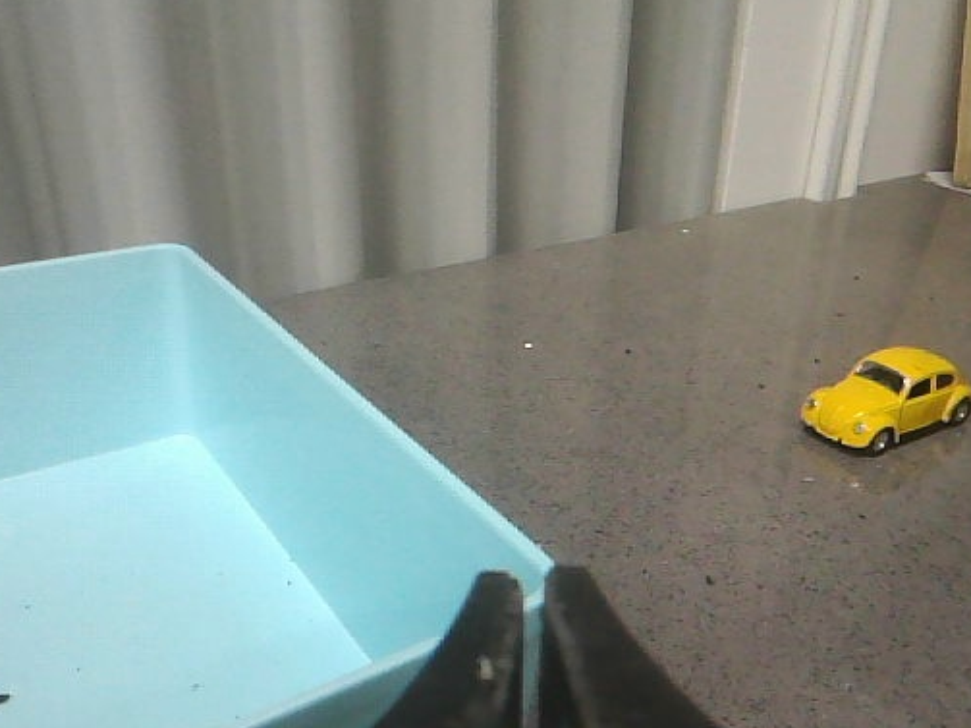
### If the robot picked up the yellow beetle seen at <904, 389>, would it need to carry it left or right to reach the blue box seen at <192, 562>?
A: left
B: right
A

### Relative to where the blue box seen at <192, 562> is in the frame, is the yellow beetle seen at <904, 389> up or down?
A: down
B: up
B

